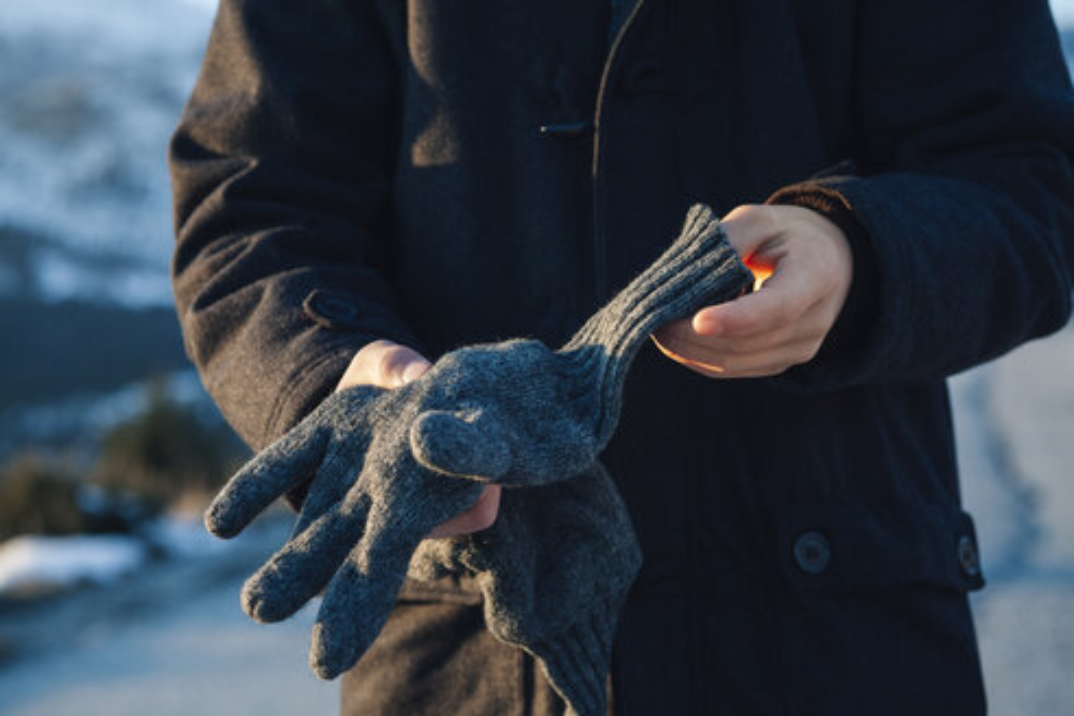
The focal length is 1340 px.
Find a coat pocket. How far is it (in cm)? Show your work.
Pixel: (876, 546)
Endpoints: (778, 542), (976, 551)
Size in pixels = √((976 − 778)² + (551 − 542)²) = 198 px
Actual size ≈ 10.3 cm
Distance = focal length × actual size ÷ size in pixels = 1340 × 10.3 ÷ 198 = 69.7 cm
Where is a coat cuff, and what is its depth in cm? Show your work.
Pixel: (856, 293)
Endpoints: (834, 175), (839, 383)
Size in pixels = √((839 − 834)² + (383 − 175)²) = 208 px
Actual size ≈ 10.4 cm
Distance = focal length × actual size ÷ size in pixels = 1340 × 10.4 ÷ 208 = 67.0 cm
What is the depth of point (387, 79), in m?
0.80
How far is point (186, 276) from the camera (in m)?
0.78
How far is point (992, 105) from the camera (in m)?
0.71
